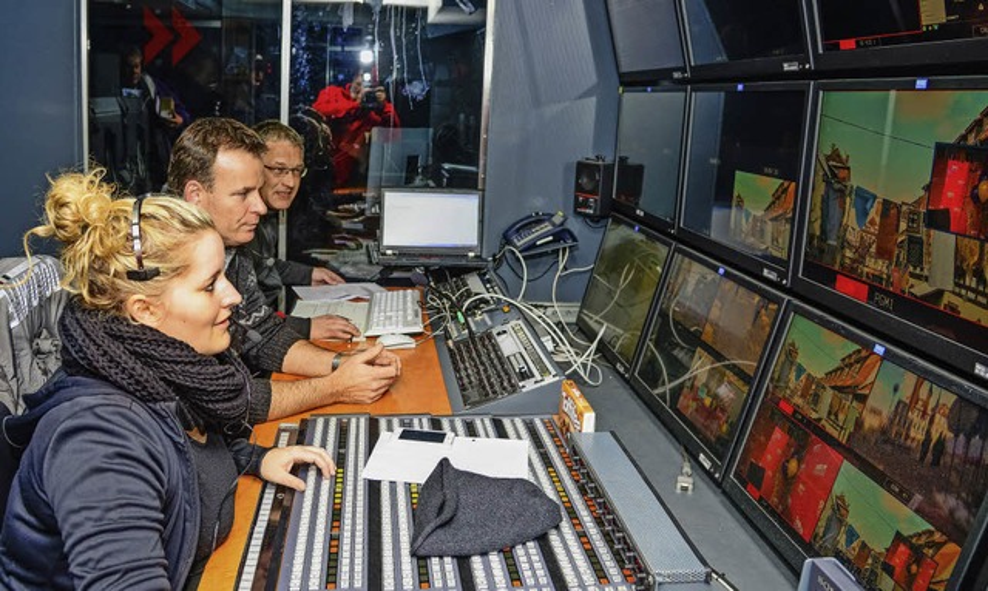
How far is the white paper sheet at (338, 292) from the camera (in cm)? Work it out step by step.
Edge pixels: (296, 294), (384, 288)
Physical span parallel to the image plane ≈ 34.6 cm
Apparent span = √((384 − 296)² + (294 − 288)²) = 88 px
Focal length ≈ 880 px
Distance from the camera = focal length × physical span ÷ apparent span = 880 × 34.6 ÷ 88 = 346.0 cm
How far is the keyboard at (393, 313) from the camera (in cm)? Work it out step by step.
Edge pixels: (367, 313), (422, 313)
Physical span parallel to the image plane ≈ 19.2 cm
Apparent span = 422 − 367 = 55 px
Distance from the camera = focal length × physical span ÷ apparent span = 880 × 19.2 ÷ 55 = 307.2 cm
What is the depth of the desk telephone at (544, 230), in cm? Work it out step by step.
Edge pixels: (501, 243), (574, 232)
Physical span parallel to the image plane ≈ 29.3 cm
Apparent span = √((574 − 501)² + (243 − 232)²) = 74 px
Distance from the camera = focal length × physical span ÷ apparent span = 880 × 29.3 ÷ 74 = 348.4 cm
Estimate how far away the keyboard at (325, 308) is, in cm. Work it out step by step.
Edge pixels: (297, 301), (367, 320)
Physical span parallel to the image plane ≈ 26.2 cm
Apparent span = √((367 − 297)² + (320 − 301)²) = 73 px
Distance from the camera = focal length × physical span ÷ apparent span = 880 × 26.2 ÷ 73 = 315.8 cm
